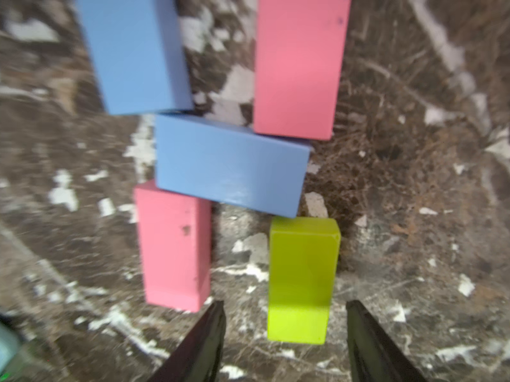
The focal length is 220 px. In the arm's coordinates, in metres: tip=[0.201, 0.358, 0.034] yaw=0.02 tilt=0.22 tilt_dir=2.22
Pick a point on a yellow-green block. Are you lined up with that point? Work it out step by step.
Yellow-green block: pixel (301, 280)
Spot straight below the gripper: (287, 301)
Offset right in the picture: about 0.006 m
Offset up in the picture: about 0.012 m
Picture right, in the arm's axes = (cos(yaw), sin(yaw)) = (cos(0.02), sin(0.02)) = (1.000, 0.020)
Picture up, in the arm's axes = (-sin(yaw), cos(yaw)) = (-0.020, 1.000)
Move = offset right * picture right + offset up * picture up = 0.006 * (1.000, 0.020) + 0.012 * (-0.020, 1.000) = (0.006, 0.012) m
New position = tip + move = (0.201, 0.358) + (0.006, 0.012) = (0.207, 0.370) m
Length of the move = sqrt(0.006^2 + 0.012^2) = 0.013 m
Lined up (within 0.02 m)? 0.013 < 0.02, so yes
